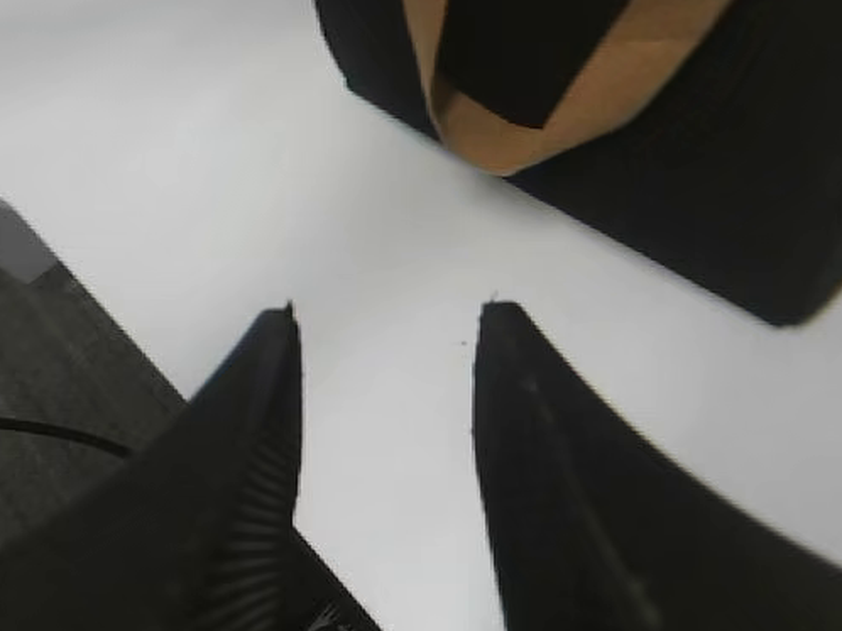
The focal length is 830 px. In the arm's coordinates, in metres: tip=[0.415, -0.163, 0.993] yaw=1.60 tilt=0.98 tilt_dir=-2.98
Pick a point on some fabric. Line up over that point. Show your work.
Fabric: pixel (775, 159)
Where the gripper would land: (493, 570)
Gap right in the picture ≈ 0.104 m
Gap up in the picture ≈ 0.105 m
Picture right, in the arm's axes = (cos(yaw), sin(yaw)) = (cos(1.60), sin(1.60)) = (-0.029, 1.000)
Picture up, in the arm's axes = (-sin(yaw), cos(yaw)) = (-1.000, -0.029)
Move = gap right × picture right + gap up × picture up = 0.104 × (-0.029, 1.000) + 0.105 × (-1.000, -0.029) = (-0.108, 0.101) m
New position = tip + move = (0.415, -0.163) + (-0.108, 0.101) = (0.307, -0.062) m
Length of the move = √((-0.108)² + 0.101²) = 0.148 m
Already lined up (within 0.02 m)? 0.148 ≥ 0.02, so no
